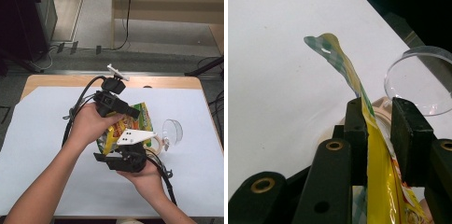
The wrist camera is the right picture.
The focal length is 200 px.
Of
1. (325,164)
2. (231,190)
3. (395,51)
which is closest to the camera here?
(325,164)

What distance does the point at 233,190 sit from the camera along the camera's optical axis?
0.782 ft

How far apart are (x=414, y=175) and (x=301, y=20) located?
329mm

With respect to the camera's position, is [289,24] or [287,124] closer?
[287,124]

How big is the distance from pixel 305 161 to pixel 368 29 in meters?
0.28

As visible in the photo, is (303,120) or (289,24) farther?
(289,24)

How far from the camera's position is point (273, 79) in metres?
0.29

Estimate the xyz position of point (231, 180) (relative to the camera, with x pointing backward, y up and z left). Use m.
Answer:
(-0.241, -0.078, 0.123)

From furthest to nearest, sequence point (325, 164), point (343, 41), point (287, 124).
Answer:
point (343, 41), point (287, 124), point (325, 164)

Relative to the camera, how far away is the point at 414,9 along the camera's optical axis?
0.75m

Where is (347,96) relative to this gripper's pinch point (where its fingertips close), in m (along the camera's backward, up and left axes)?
(-0.221, 0.027, 0.007)

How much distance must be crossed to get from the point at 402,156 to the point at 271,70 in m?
0.26

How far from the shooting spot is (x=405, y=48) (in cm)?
42.1

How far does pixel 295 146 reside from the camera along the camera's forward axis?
278 mm

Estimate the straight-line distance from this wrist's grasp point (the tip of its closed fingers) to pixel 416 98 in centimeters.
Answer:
12.9

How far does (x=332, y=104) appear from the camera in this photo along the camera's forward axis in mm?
317

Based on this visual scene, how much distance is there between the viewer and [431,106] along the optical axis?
0.700 feet

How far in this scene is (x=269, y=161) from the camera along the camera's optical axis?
0.855ft

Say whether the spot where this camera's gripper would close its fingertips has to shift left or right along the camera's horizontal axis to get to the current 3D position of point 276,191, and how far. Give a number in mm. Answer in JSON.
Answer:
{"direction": "left", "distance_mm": 38}

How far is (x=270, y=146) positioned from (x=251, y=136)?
0.082 ft

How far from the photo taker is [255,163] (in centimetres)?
25.4

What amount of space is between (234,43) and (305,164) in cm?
19.1

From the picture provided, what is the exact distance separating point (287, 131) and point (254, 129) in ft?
0.13

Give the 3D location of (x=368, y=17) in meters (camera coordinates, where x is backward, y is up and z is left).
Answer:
(-0.405, 0.192, -0.058)

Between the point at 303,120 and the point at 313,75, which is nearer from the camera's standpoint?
the point at 303,120

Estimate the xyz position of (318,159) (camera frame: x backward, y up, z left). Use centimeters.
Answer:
(-6.8, -1.6, 0.7)

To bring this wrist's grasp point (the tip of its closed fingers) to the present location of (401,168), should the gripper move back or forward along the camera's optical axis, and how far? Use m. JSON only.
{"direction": "back", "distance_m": 0.025}
